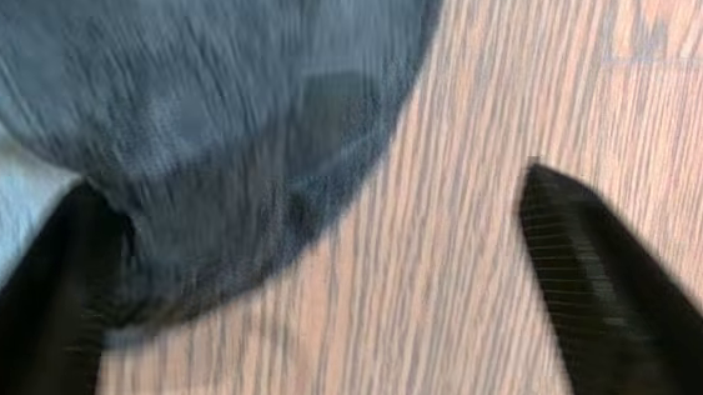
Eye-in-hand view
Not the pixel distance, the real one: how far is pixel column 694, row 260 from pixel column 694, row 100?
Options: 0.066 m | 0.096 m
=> 0.066 m
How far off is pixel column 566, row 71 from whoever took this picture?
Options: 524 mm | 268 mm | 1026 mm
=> 268 mm
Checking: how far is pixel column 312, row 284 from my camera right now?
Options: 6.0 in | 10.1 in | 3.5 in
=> 10.1 in
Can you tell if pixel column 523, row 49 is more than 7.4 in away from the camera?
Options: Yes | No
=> Yes
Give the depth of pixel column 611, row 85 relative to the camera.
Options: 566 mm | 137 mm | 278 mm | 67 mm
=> 278 mm
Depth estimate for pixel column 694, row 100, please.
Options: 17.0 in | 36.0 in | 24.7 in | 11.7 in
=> 11.7 in
